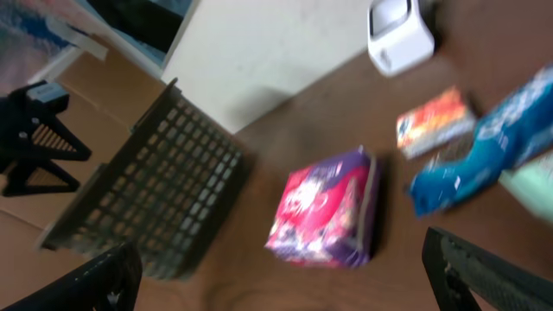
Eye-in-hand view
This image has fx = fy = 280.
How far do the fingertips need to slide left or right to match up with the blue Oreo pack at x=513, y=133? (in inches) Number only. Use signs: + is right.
7.2

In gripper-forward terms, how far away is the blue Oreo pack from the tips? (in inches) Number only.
5.1

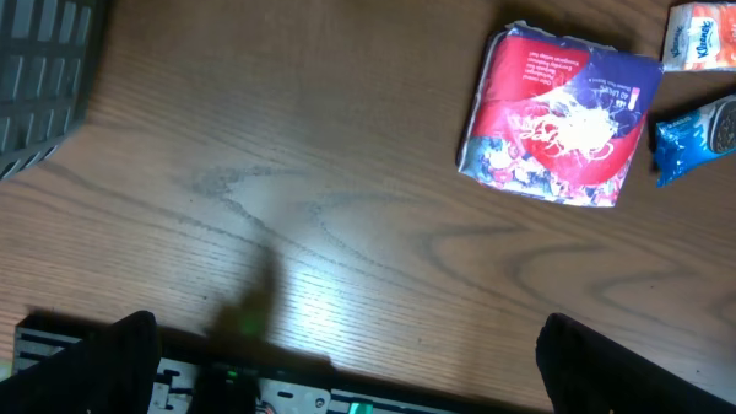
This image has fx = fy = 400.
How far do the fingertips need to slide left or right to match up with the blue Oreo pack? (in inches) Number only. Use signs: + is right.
12.2

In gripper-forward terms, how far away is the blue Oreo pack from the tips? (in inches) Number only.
10.4

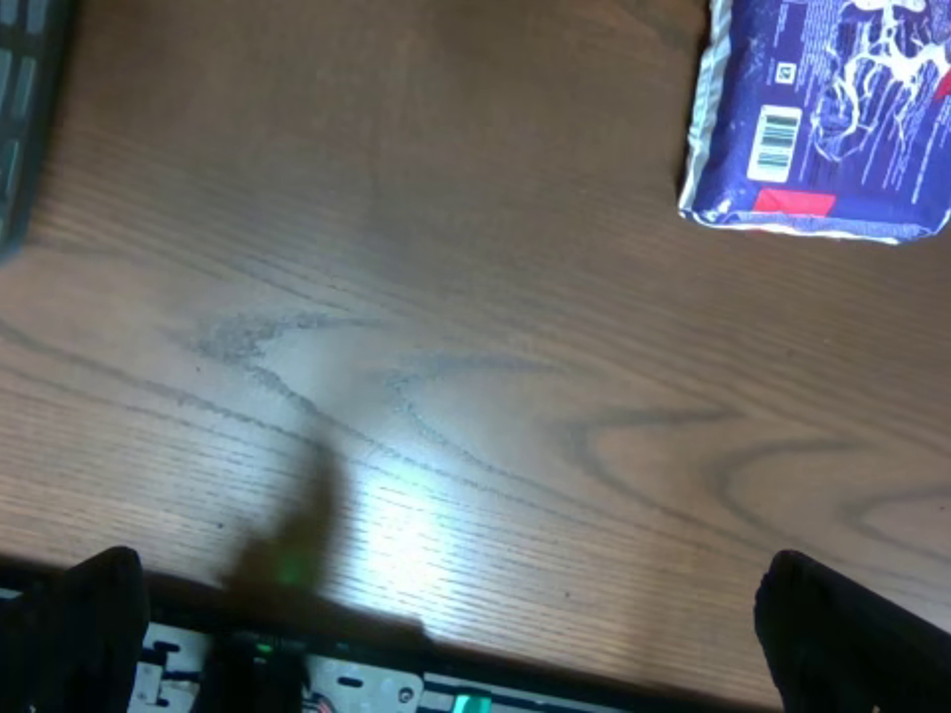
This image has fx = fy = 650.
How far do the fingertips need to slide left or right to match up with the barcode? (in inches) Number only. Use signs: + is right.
6.0

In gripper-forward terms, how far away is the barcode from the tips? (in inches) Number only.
9.4

